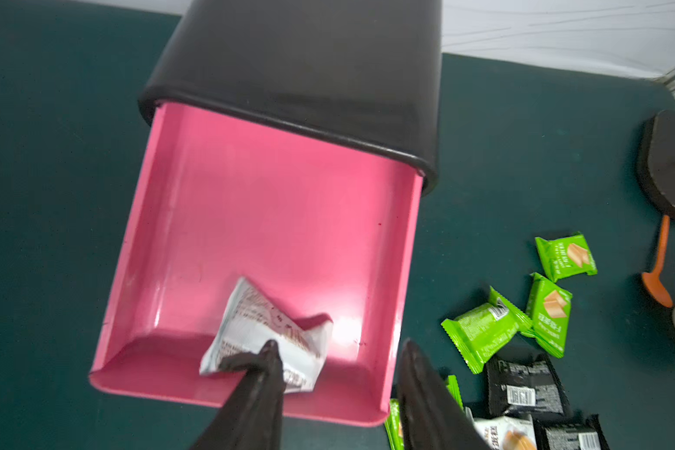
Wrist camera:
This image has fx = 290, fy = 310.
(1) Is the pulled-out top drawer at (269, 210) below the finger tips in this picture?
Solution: No.
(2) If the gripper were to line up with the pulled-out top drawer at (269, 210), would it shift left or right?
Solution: Pretty sure it's left.
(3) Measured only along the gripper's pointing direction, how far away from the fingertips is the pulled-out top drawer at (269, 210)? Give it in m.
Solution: Around 0.117 metres to go.
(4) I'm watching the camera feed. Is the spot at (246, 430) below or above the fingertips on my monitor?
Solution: The spot at (246, 430) appears below the fingertips in the photo.
